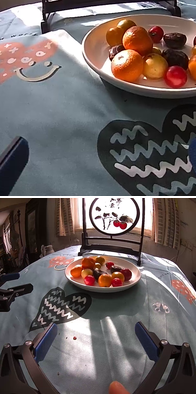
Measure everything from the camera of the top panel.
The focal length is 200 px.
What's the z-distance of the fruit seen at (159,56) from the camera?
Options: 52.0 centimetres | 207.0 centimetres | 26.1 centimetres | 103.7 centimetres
26.1 centimetres
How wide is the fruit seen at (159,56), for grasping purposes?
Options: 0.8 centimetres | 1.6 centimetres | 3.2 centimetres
3.2 centimetres
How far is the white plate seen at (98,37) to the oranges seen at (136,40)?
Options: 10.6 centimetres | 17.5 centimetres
10.6 centimetres
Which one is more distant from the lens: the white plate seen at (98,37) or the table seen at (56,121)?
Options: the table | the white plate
the white plate
